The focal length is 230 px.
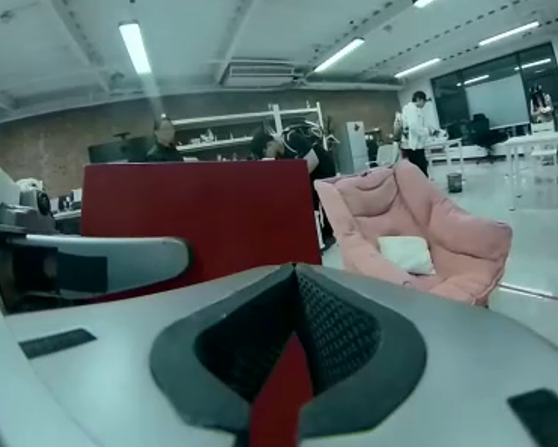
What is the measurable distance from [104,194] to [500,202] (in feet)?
11.152

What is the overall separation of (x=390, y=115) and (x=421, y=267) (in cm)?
560.3

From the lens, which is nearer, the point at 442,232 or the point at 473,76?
the point at 442,232

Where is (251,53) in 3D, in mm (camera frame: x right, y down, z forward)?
(-511, -2781, 3076)

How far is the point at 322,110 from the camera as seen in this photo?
451.7 centimetres

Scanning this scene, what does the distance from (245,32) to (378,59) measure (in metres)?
3.166

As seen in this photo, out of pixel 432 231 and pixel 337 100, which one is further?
pixel 337 100

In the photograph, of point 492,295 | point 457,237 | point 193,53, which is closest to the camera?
point 492,295

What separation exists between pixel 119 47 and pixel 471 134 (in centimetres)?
706.1

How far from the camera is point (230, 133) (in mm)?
3836

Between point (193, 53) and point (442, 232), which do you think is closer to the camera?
point (442, 232)

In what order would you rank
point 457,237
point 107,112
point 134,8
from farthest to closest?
1. point 107,112
2. point 134,8
3. point 457,237

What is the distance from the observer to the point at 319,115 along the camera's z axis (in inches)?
163.22

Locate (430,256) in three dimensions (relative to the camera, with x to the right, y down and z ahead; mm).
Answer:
(713, 192, 982)

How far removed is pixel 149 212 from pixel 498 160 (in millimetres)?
6267

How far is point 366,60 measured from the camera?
12.613 ft

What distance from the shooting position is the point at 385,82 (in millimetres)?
4568

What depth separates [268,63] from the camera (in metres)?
3.327

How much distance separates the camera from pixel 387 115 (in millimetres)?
5040

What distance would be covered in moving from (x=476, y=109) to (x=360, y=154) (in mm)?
3157

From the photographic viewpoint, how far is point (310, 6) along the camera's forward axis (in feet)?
6.395

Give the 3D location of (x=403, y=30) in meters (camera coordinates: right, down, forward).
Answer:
(2.125, -3.124, 2.568)

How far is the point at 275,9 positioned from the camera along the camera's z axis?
6.445ft
